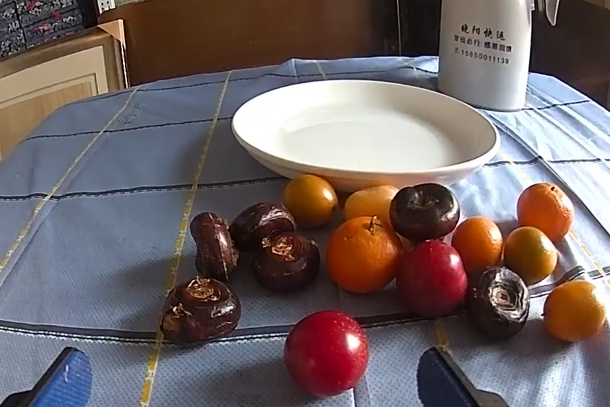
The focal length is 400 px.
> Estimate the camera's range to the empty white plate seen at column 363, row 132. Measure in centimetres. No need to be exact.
39 centimetres
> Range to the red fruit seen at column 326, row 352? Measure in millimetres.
163 millimetres
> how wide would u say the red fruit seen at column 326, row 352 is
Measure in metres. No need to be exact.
0.04 metres
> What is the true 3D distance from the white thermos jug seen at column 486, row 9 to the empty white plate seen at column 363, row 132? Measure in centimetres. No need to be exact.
26 centimetres
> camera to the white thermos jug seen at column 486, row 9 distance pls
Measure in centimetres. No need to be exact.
39 centimetres
